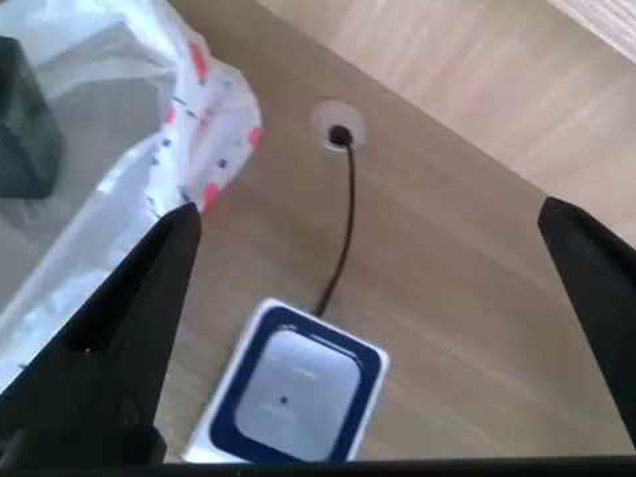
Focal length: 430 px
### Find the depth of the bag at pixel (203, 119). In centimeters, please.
33.4 centimeters

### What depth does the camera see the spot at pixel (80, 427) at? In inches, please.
2.5 inches

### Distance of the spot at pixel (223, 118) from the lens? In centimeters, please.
35.7 centimeters

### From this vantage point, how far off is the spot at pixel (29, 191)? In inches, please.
12.2 inches

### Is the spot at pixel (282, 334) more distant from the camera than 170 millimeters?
Yep

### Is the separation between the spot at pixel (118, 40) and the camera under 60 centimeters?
Yep

